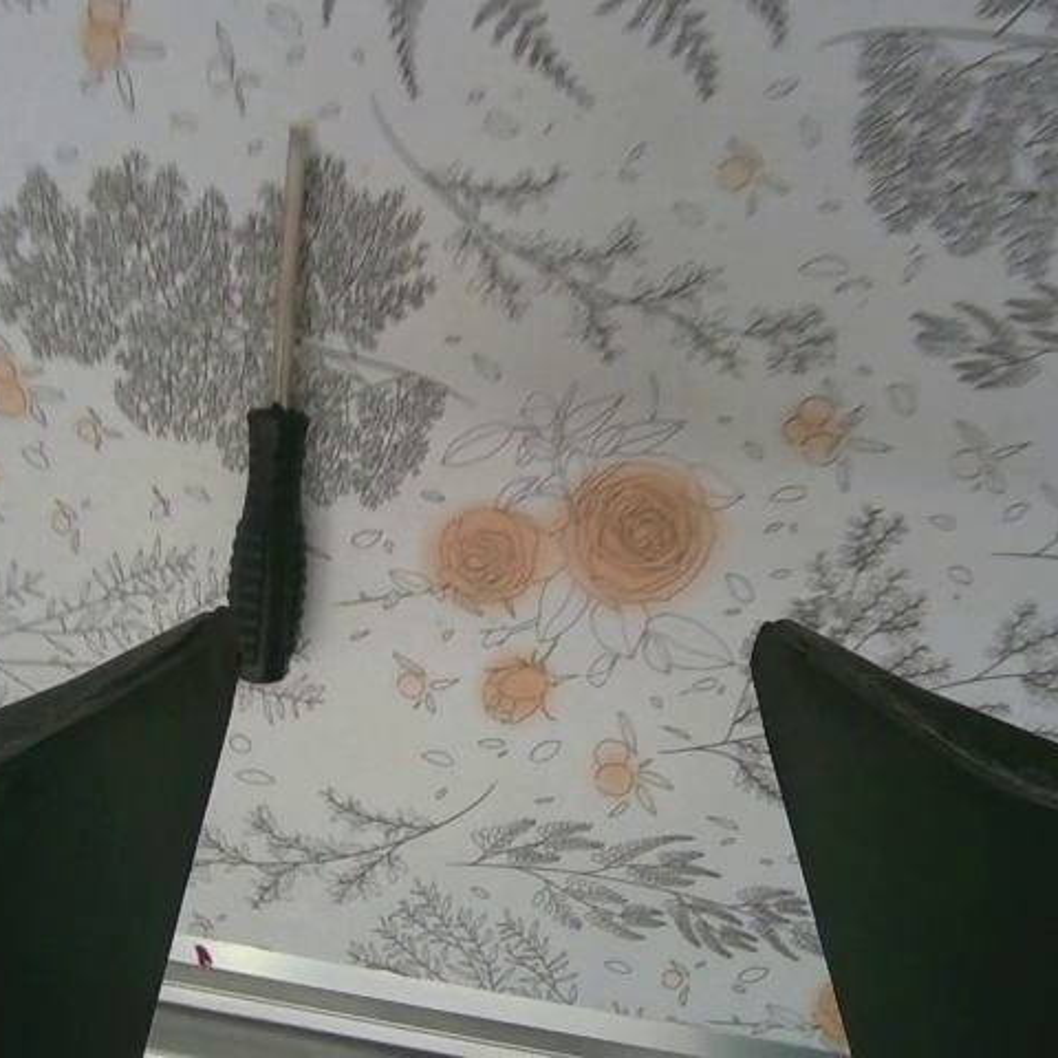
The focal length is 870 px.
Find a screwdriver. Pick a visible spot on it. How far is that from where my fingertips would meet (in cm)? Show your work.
Where the fingertips would meet: pixel (492, 637), depth: about 14.9 cm
Screwdriver: pixel (270, 545), depth: about 22.6 cm
Ahead = object depth - fingertip depth = 22.6 - 14.9 = 7.7 cm
Right of the fingertips: about -5.9 cm
Down from the fingertips: about -1.4 cm
Straight-line distance = sqrt(ahead^2 + right^2 + down^2) = sqrt(7.7^2 + (-5.9)^2 + (-1.4)^2) = 9.8 cm
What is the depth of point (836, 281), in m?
0.213
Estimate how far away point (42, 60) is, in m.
0.221
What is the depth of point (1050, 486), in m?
0.218
